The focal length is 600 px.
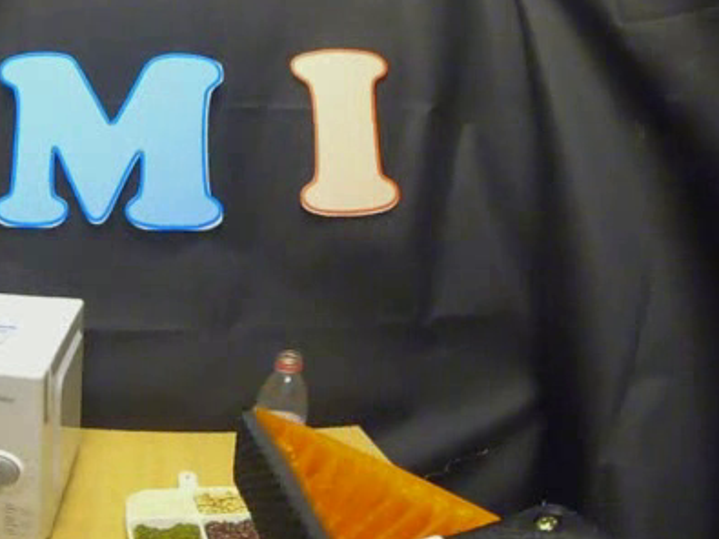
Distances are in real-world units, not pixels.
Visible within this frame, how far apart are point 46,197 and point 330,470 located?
0.793 metres

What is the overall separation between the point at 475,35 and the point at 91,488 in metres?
1.000

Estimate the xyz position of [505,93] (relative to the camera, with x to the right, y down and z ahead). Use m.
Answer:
(0.281, -0.322, 0.982)

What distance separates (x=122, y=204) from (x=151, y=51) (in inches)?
10.85

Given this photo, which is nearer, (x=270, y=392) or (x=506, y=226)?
(x=270, y=392)

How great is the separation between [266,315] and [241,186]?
0.230 meters

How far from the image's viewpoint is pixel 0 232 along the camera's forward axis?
29.18 inches

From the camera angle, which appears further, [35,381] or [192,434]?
[192,434]

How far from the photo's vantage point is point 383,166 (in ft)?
3.097

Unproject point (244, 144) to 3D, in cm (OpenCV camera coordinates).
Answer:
(-17.2, -21.6, 86.3)

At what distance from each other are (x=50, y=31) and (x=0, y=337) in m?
0.566

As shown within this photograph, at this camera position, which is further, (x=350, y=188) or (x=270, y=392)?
(x=350, y=188)

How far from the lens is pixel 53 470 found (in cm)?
50.3

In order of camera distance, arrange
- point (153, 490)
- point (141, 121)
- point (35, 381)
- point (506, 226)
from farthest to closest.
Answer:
point (506, 226) > point (141, 121) > point (153, 490) > point (35, 381)

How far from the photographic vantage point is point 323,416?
956 mm

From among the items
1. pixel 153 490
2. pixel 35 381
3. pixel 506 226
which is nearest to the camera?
pixel 35 381

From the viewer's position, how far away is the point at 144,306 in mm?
838

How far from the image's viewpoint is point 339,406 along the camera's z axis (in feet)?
3.157

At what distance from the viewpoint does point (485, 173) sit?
99.1 cm

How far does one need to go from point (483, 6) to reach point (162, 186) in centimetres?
69.2

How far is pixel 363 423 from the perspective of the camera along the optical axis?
0.980 metres

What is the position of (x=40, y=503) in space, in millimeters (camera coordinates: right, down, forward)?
(-265, 265, 454)

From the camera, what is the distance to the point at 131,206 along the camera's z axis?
81.1 cm
